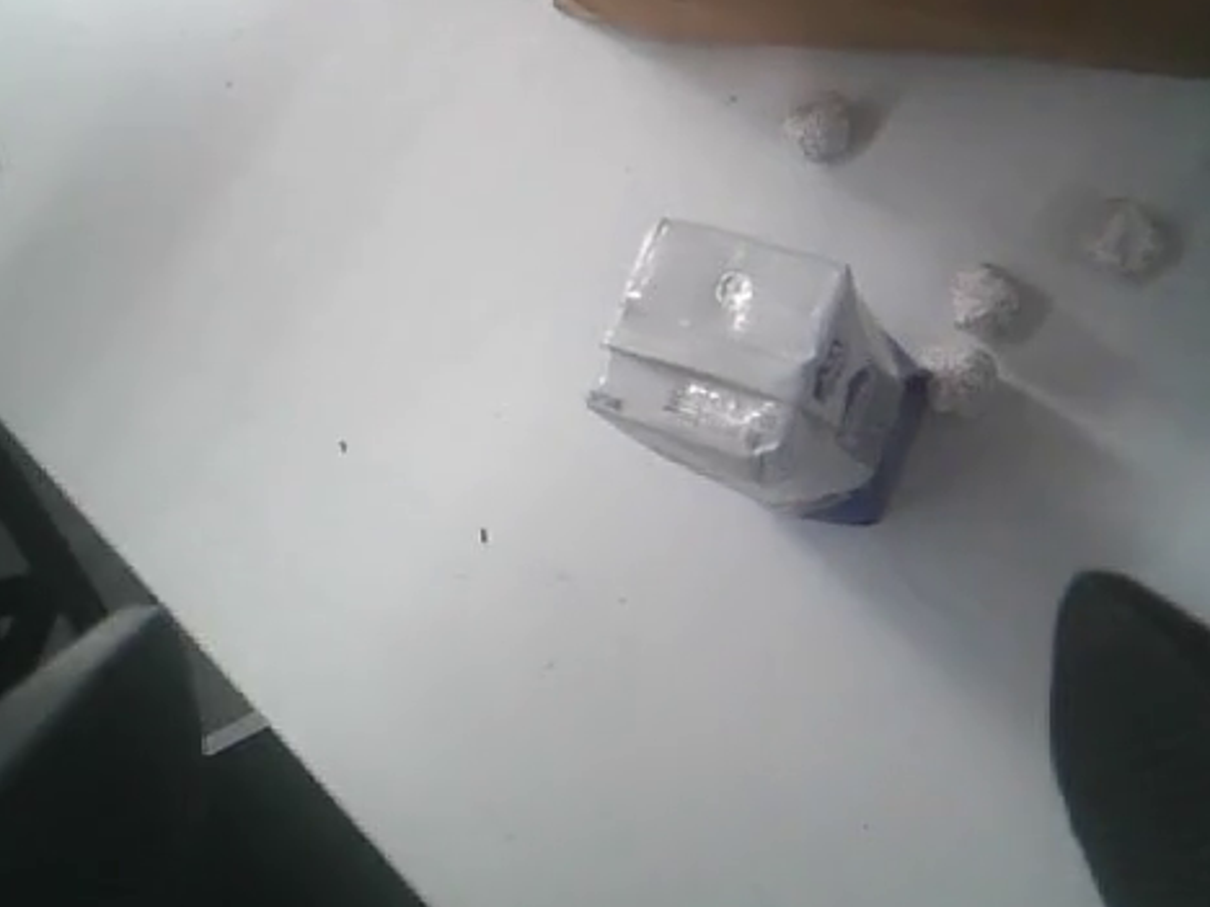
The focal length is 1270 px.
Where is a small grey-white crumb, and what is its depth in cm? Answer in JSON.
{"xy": [820, 127], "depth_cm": 37.0}
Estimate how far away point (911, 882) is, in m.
0.09
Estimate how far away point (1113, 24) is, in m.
0.29
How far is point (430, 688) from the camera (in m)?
0.37
